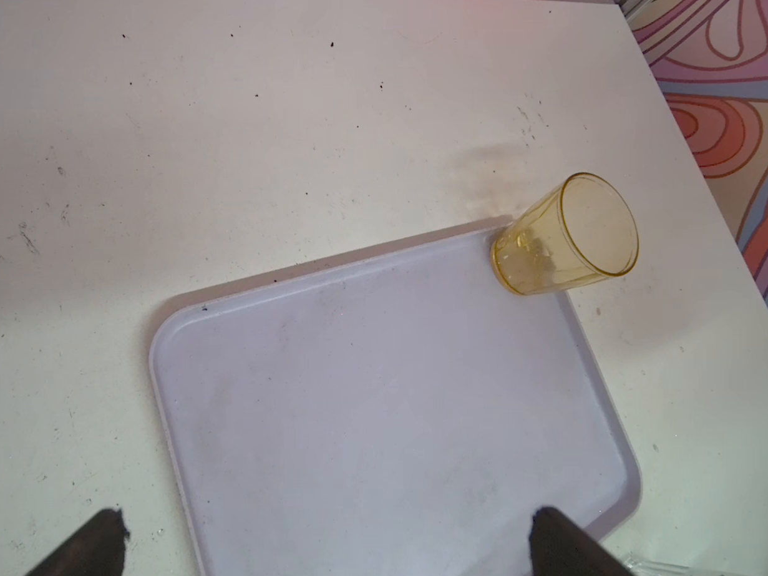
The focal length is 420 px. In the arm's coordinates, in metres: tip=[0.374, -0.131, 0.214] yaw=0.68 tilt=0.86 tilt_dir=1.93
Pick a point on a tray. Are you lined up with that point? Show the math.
Tray: at (383, 401)
Spot straight below the gripper: (215, 484)
Gap right in the image ≈ 0.123 m
Gap up in the image ≈ 0.052 m
Image right, in the arm's axes = (cos(yaw), sin(yaw)) = (cos(0.68), sin(0.68)) = (0.778, 0.629)
Image up, in the arm's axes = (-sin(yaw), cos(yaw)) = (-0.629, 0.778)
Move = gap right * image right + gap up * image up = 0.123 * (0.778, 0.629) + 0.052 * (-0.629, 0.778) = (0.063, 0.118) m
New position = tip + move = (0.374, -0.131) + (0.063, 0.118) = (0.437, -0.013) m
Length of the move = sqrt(0.063^2 + 0.118^2) = 0.134 m
Lined up (within 0.02 m)? 0.134 >= 0.02, so no
